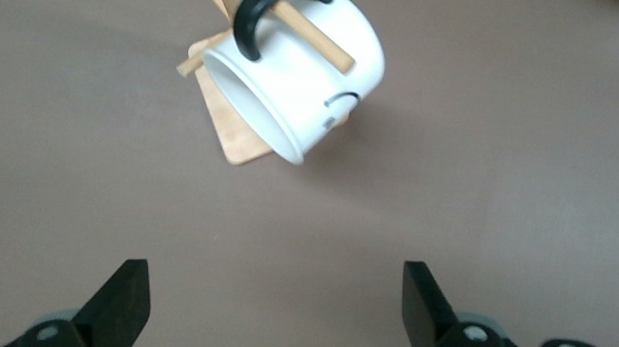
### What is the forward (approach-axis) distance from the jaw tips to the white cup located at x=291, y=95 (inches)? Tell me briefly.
About 3.6 inches along the axis.

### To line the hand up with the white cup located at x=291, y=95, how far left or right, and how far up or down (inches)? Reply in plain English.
0.1 inches to the right and 2.7 inches up in the end effector's frame.

